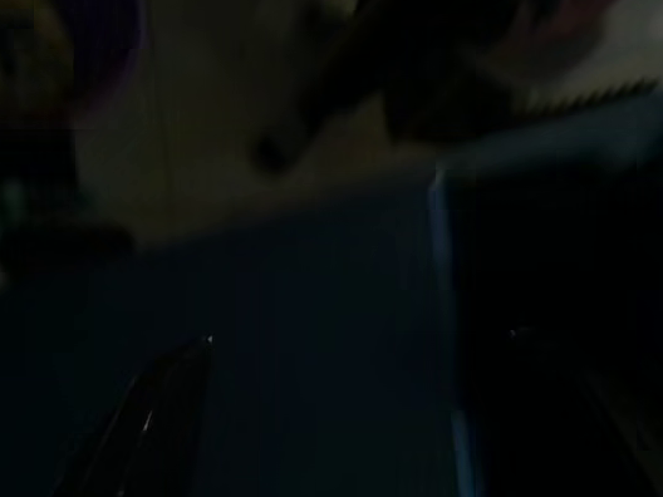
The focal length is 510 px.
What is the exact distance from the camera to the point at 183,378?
90 mm

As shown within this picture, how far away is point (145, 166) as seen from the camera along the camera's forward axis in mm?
849

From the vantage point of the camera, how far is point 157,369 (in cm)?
8.5

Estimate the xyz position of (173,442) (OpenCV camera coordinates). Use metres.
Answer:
(-0.026, 0.032, 0.081)

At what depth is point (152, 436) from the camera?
7.5cm

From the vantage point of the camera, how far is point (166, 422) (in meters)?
0.079

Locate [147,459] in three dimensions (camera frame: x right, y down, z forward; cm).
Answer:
(-2.7, 3.1, 7.3)

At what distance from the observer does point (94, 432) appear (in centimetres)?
7.2

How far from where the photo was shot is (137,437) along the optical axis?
2.85 inches

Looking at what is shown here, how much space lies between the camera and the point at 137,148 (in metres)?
0.844

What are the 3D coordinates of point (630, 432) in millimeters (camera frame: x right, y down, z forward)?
(42, 26, 71)

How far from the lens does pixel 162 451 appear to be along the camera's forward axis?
77 millimetres
